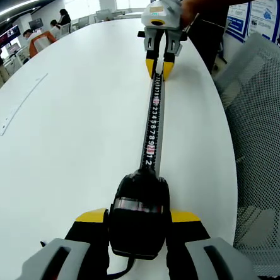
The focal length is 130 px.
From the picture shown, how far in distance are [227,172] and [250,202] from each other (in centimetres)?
7.1

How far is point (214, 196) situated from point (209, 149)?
0.077 m

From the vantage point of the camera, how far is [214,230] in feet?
0.435

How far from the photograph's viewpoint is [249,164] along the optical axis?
0.174m

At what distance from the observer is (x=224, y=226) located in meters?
0.133

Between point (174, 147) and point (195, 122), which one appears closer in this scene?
point (174, 147)

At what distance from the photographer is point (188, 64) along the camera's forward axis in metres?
0.348

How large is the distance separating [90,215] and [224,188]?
183 millimetres

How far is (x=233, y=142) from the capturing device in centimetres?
22.0

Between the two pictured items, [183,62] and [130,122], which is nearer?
[130,122]

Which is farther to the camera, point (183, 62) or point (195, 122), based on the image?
point (183, 62)

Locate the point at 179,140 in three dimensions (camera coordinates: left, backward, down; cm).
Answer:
(-6.3, -20.9, 0.0)

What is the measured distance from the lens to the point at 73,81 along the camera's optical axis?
0.327 meters

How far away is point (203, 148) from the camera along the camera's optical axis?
199mm

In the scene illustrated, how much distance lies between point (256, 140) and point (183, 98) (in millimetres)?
170

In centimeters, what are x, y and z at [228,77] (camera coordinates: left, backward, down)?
(-23.6, -27.6, -17.3)

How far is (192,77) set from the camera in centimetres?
30.5
